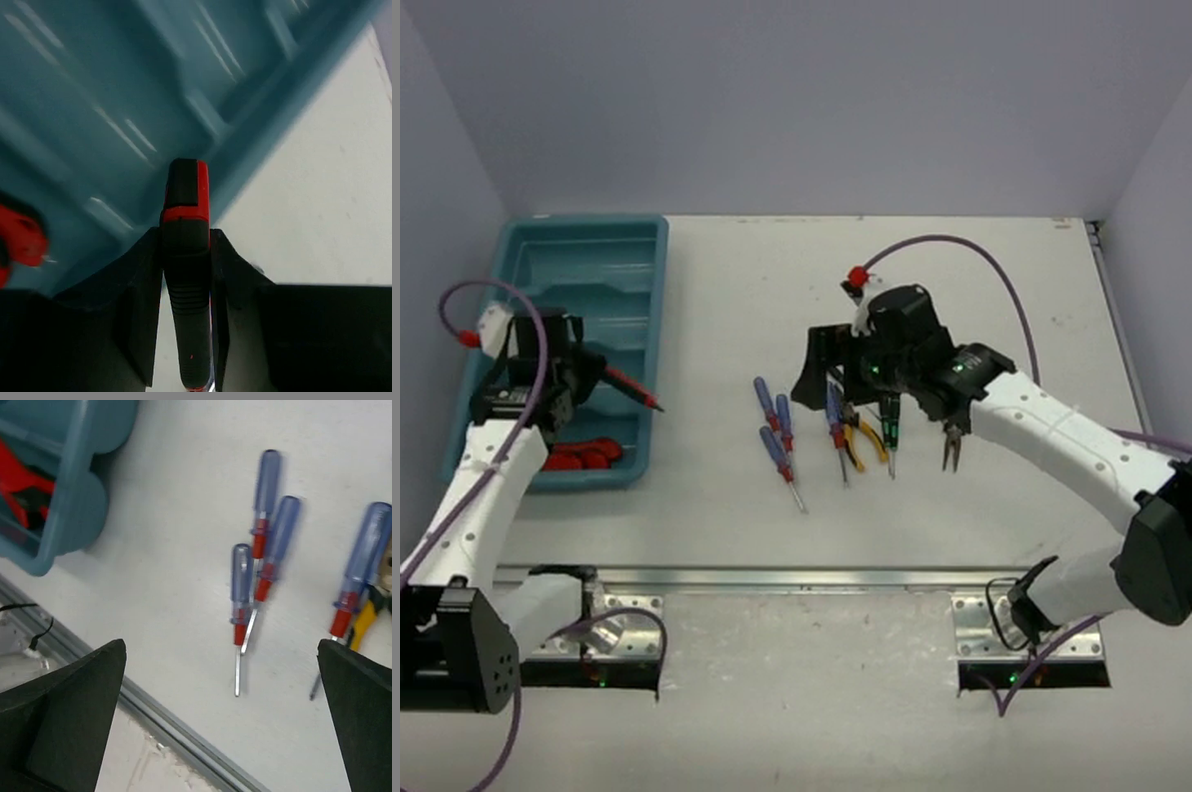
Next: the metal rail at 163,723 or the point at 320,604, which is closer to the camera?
The point at 320,604.
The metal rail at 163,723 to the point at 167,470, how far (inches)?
11.8 inches.
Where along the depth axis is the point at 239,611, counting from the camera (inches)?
12.6 inches.
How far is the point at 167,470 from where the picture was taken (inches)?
14.7 inches.
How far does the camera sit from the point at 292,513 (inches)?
11.4 inches.
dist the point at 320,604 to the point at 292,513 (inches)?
3.5 inches.
